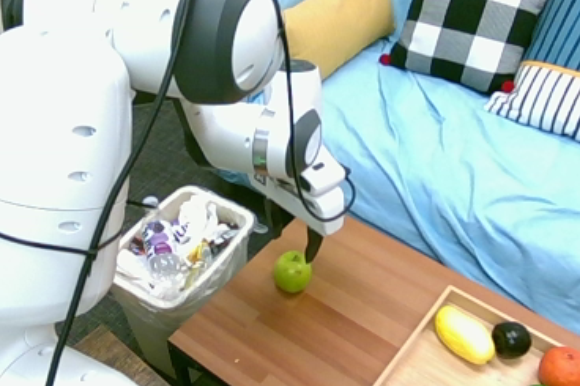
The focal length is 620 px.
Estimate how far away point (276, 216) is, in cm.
109.3
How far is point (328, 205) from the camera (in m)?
0.942
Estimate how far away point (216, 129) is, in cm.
83.7
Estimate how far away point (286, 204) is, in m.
1.025
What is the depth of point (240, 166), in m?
0.856
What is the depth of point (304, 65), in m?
0.873
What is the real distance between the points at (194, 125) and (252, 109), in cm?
9.1
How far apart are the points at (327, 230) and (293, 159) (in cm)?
17.6
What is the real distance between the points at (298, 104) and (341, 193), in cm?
17.2
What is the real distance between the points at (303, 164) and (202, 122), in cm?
14.7
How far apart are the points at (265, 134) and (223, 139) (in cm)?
6.0
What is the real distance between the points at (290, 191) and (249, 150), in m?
0.186
